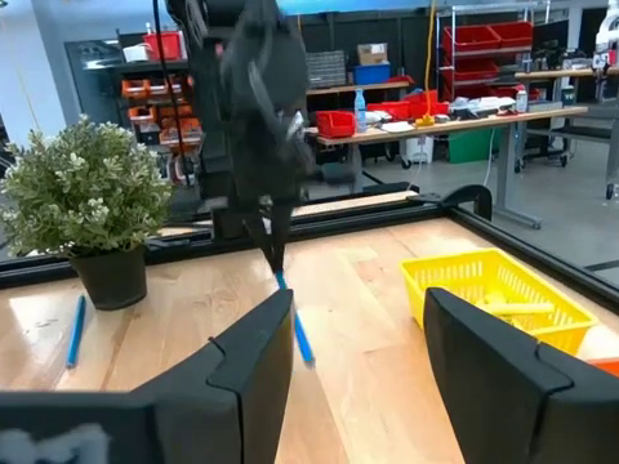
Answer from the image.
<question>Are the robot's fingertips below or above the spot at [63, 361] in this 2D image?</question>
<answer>above</answer>
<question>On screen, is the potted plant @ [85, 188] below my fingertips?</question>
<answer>no</answer>
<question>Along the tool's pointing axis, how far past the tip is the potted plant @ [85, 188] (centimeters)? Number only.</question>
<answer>33.3</answer>
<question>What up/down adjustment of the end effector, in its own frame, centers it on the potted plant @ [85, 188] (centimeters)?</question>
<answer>down: 5.5</answer>
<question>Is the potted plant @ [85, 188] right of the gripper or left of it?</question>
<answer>left</answer>
